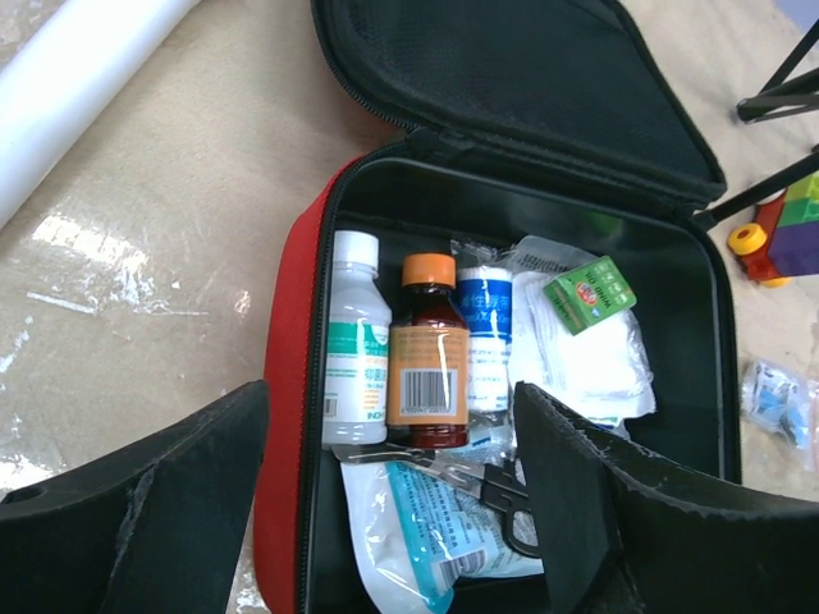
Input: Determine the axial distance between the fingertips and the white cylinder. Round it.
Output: 5 in
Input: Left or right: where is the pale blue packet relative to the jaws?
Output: right
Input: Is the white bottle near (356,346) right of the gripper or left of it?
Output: left
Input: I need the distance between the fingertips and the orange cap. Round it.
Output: 5 in
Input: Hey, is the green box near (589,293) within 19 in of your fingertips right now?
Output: yes
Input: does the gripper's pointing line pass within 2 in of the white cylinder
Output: no
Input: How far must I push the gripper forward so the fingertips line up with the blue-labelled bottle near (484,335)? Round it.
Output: 4 in
